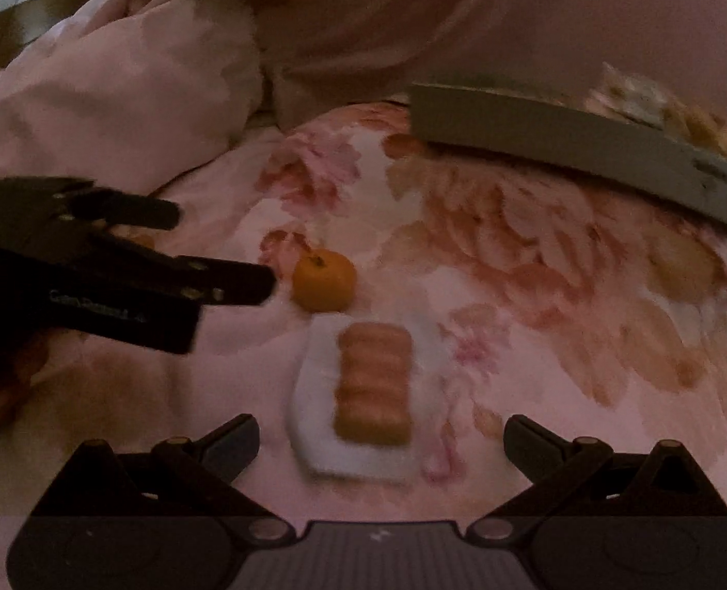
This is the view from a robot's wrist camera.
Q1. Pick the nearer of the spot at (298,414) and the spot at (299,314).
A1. spot at (298,414)

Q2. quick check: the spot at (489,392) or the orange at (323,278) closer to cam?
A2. spot at (489,392)

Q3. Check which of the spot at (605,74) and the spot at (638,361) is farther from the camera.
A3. spot at (605,74)

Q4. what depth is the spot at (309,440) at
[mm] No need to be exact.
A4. 147

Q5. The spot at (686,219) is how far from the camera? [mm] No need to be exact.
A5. 161

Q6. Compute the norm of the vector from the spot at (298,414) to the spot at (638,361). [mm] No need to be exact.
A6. 175

